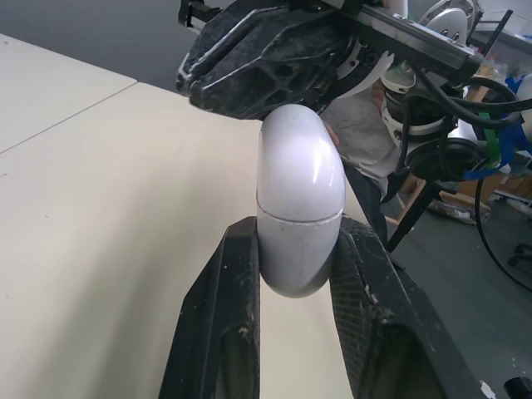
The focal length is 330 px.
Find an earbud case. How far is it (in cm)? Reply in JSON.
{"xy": [299, 216], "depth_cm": 7.2}
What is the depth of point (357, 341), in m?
0.066
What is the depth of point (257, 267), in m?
0.072
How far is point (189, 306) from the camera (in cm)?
6.2
